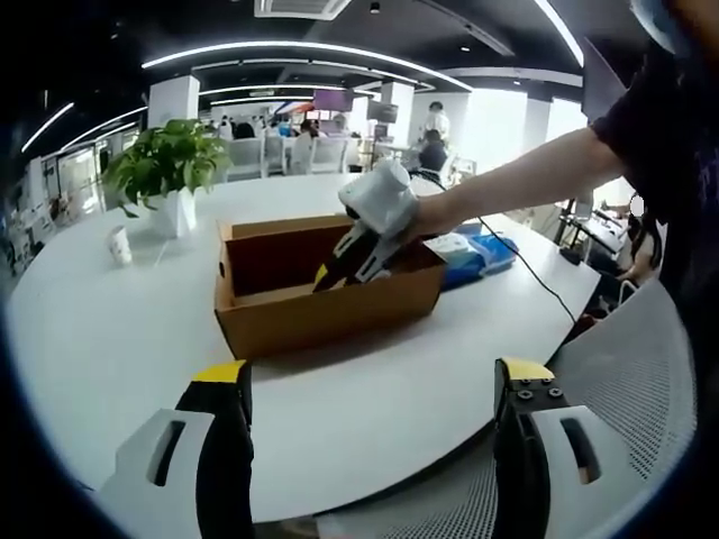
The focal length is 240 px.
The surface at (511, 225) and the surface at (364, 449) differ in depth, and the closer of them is the surface at (364, 449).
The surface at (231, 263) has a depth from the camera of 0.319 m.
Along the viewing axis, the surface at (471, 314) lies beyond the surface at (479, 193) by 0.105 m.
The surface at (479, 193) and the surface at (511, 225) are 0.687 m apart.
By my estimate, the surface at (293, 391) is 0.223 m from the camera.
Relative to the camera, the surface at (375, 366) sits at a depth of 0.267 m.
